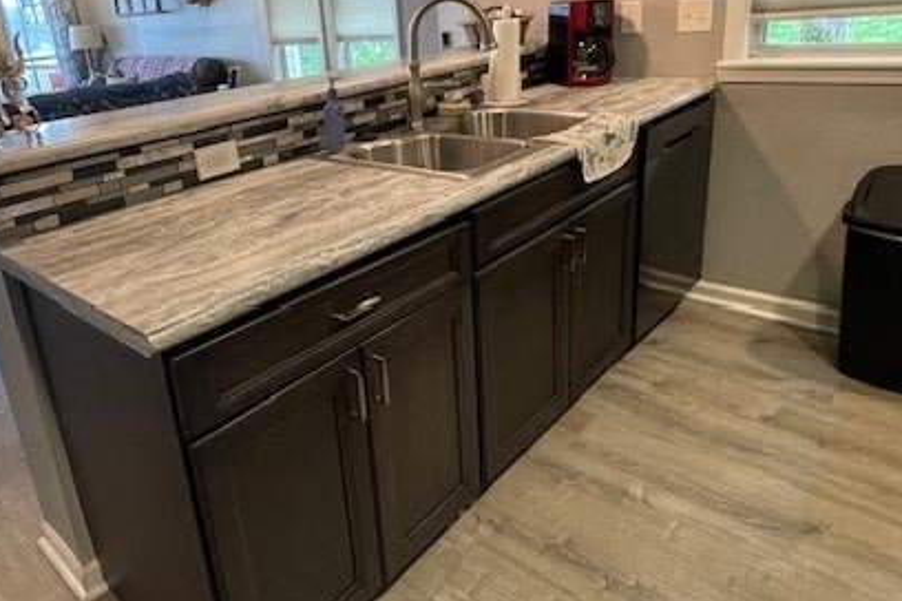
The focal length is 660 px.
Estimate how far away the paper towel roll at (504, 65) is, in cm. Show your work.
Edge pixels: (504, 15), (504, 104)
Real size ≈ 31.6 cm
Size in the image = 104 - 15 = 89 px
Distance = focal length * real size / size in the image = 660 * 31.6 / 89 = 234.3 cm
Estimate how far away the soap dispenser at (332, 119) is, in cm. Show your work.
Edge pixels: (332, 76), (332, 154)
Real size ≈ 23.2 cm
Size in the image = 154 - 76 = 78 px
Distance = focal length * real size / size in the image = 660 * 23.2 / 78 = 196.3 cm
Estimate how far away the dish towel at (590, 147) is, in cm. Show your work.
Edge pixels: (548, 138), (637, 125)
Real size ≈ 25.9 cm
Size in the image = sqrt((637 - 548)^2 + (138 - 125)^2) = 90 px
Distance = focal length * real size / size in the image = 660 * 25.9 / 90 = 189.9 cm
